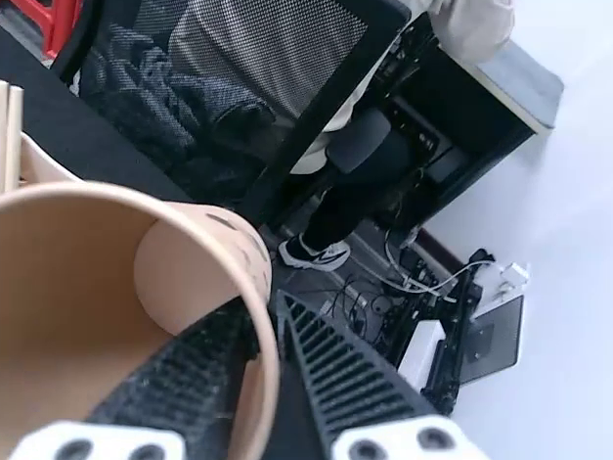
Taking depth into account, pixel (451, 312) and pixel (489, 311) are 0.097 meters apart.
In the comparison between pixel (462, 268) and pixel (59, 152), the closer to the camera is pixel (59, 152).
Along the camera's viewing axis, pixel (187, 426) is 0.083 meters out.
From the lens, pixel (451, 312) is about 1.172 meters away.
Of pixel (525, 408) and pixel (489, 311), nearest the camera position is pixel (525, 408).
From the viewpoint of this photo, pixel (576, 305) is 0.953 meters away.
